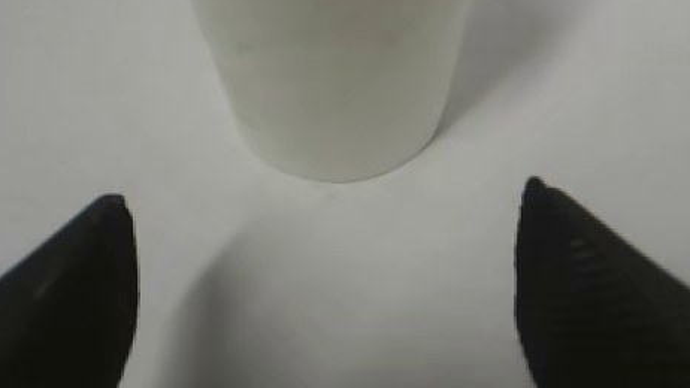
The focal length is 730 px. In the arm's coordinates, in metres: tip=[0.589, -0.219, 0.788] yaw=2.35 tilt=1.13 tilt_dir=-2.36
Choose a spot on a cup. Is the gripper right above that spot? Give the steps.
Cup: at (335, 39)
Where the gripper would land: (327, 310)
Gap right in the picture ≈ 0.002 m
Gap up in the picture ≈ 0.029 m
Picture right, in the arm's axes = (cos(yaw), sin(yaw)) = (cos(2.35), sin(2.35)) = (-0.703, 0.711)
Picture up, in the arm's axes = (-sin(yaw), cos(yaw)) = (-0.711, -0.703)
Move = gap right × picture right + gap up × picture up = 0.002 × (-0.703, 0.711) + 0.029 × (-0.711, -0.703) = (-0.022, -0.019) m
Goal = tip + move = (0.589, -0.219) + (-0.022, -0.019) = (0.567, -0.238) m
Distance to move = √((-0.022)² + (-0.019)²) = 0.029 m
Lined up (within 0.02 m)? 0.029 ≥ 0.02, so no
